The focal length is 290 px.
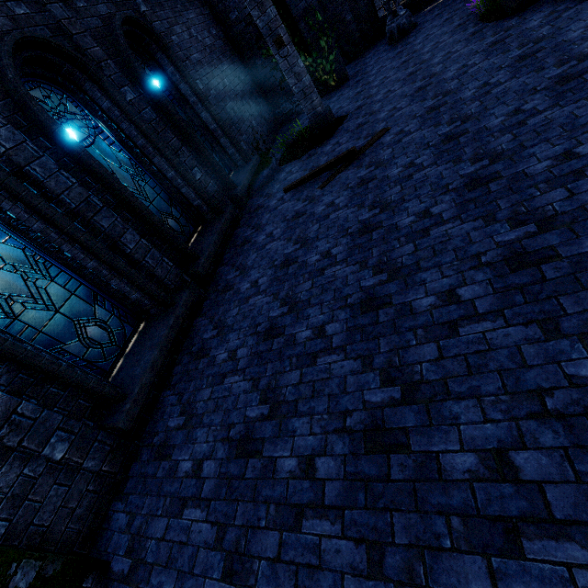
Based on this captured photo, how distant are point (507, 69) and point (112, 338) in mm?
8160

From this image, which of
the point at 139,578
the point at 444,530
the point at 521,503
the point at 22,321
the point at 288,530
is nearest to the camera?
the point at 521,503

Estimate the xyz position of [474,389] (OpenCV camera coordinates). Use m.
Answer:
(1.42, 0.75, 2.31)

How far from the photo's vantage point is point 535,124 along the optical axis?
3.84 metres

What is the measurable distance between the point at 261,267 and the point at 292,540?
13.7 ft

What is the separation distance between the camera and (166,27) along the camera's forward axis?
26.3 ft

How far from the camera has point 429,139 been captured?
5129mm

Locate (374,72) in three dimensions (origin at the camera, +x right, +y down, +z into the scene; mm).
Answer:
(2743, -7570, 10031)

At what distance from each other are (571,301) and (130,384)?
5.11 m

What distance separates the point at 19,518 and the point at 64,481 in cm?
45

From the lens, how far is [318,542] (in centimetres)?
225

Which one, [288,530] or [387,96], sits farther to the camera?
[387,96]

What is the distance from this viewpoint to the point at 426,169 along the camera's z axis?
4.59 m

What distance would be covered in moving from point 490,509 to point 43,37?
802cm

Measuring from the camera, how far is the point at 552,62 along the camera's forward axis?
450 centimetres

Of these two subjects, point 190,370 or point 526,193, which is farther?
point 190,370

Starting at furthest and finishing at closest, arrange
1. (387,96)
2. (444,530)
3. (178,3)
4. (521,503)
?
(178,3) → (387,96) → (444,530) → (521,503)

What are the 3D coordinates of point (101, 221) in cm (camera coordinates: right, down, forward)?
(-313, -117, 477)

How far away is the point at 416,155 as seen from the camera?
5.02 metres

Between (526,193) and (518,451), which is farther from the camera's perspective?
(526,193)

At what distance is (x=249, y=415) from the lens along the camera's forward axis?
136 inches

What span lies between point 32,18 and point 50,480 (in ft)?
23.2

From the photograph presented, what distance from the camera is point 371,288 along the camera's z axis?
12.0ft
